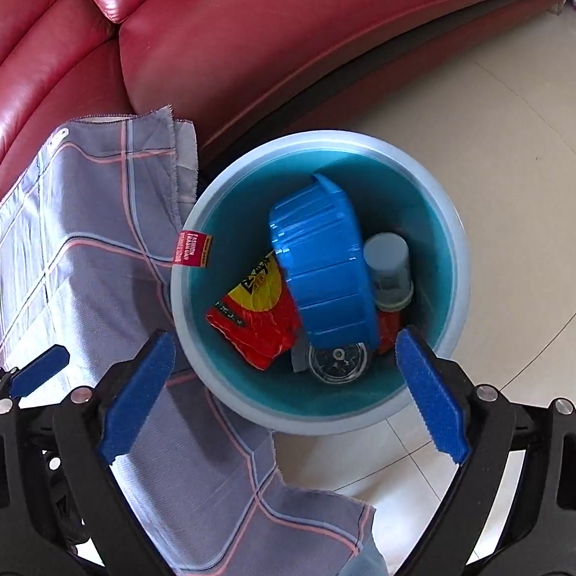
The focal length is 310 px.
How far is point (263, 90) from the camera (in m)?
0.39
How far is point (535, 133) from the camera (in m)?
0.56
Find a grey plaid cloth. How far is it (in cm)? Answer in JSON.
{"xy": [90, 278], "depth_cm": 23.5}
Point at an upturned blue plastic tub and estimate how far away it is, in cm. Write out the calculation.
Location: (322, 272)
Opposite edges: (284, 275), (364, 256)
Size in the image = √((364 - 284)² + (275 - 256)²) = 82 px
Actual size ≈ 5.7 cm
Depth = focal length × actual size / size in the image = 310 × 5.7 / 82 = 21.5 cm
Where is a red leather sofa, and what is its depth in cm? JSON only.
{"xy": [290, 18], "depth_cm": 35.0}
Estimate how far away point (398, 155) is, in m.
0.21
